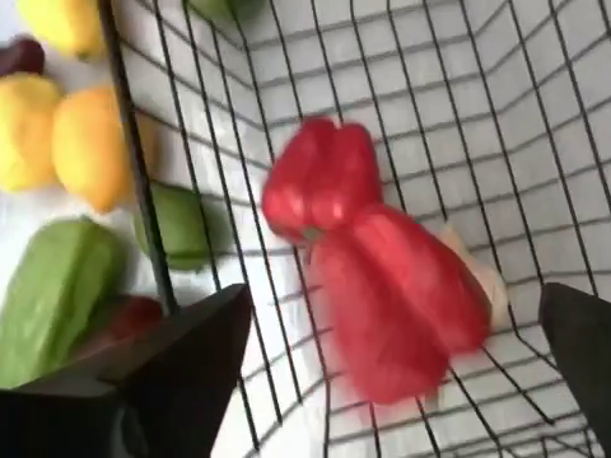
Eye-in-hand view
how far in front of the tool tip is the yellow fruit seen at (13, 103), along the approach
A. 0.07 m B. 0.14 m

B.

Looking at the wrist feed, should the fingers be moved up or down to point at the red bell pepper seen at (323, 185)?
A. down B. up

B.

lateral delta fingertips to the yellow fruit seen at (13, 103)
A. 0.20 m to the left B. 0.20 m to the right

A.

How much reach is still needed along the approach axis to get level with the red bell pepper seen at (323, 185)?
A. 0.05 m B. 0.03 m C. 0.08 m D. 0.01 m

C.

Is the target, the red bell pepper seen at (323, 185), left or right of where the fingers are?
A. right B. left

B.

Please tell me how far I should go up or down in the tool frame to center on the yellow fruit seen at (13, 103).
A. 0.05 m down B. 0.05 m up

B.

